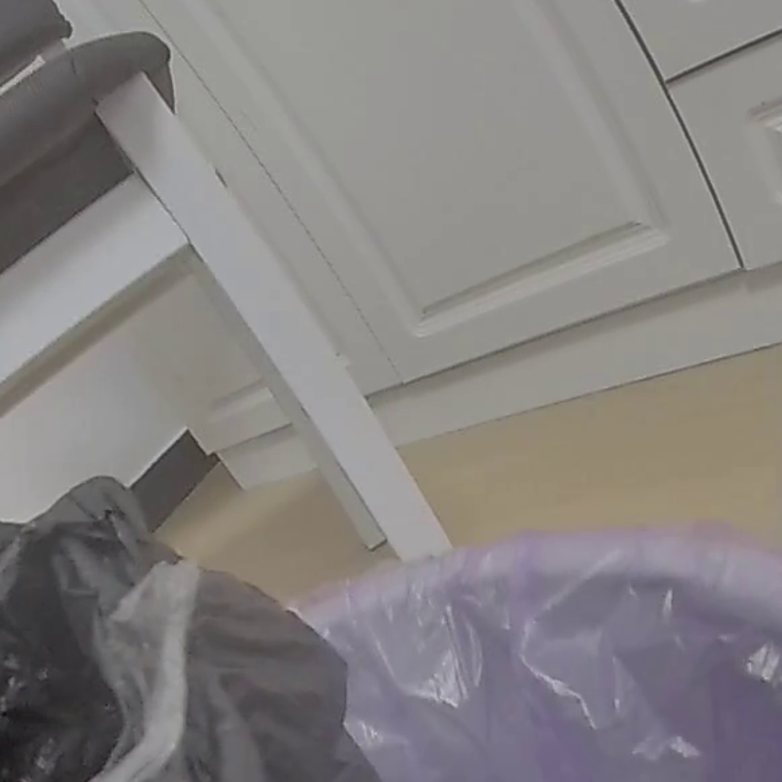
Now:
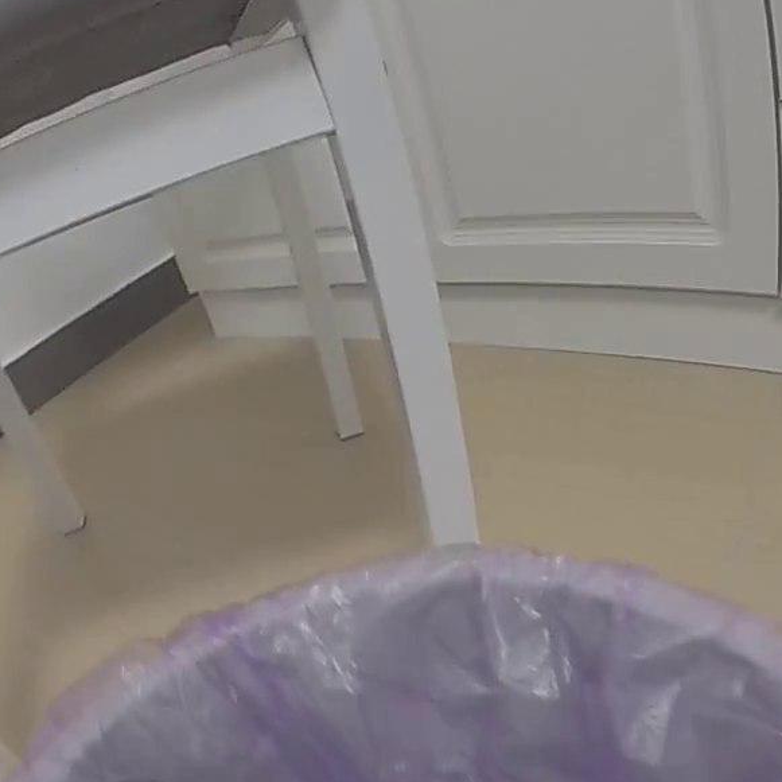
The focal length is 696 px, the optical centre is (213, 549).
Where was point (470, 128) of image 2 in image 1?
[402, 222]
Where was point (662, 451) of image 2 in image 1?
[680, 459]
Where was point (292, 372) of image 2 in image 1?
[314, 503]
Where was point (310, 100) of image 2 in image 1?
[161, 223]
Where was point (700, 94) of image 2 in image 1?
[592, 109]
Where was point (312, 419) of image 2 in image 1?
[341, 539]
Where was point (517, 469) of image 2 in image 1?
[542, 524]
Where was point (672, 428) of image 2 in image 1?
[684, 434]
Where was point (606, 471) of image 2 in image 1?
[629, 498]
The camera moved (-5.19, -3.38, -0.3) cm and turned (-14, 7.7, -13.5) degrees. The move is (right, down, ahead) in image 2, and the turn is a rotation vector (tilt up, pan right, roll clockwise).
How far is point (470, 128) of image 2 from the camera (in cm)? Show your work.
Match in image 1: (402, 222)
Lens distortion: too large to triangulate
Depth by eye ≈ 61.2 cm
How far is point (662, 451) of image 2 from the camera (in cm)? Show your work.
Match in image 1: (680, 459)
Lens distortion: too large to triangulate
Depth by eye ≈ 54.7 cm
